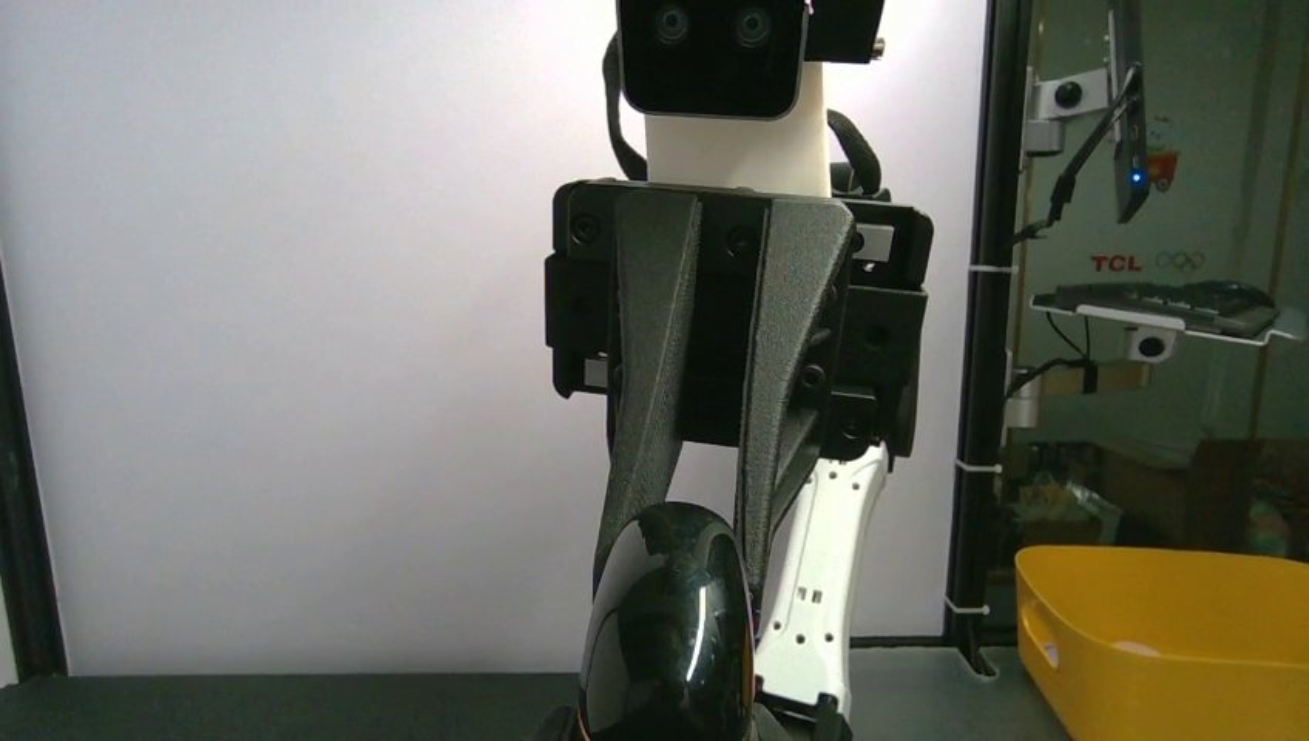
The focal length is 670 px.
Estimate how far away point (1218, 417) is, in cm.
246.3
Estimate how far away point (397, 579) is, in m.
0.721
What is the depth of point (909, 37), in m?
0.634
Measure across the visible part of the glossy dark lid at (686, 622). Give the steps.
Actual size ≈ 2.1 cm
Endpoints: (591, 622), (749, 622)
Apparent size = 749 - 591 = 158 px
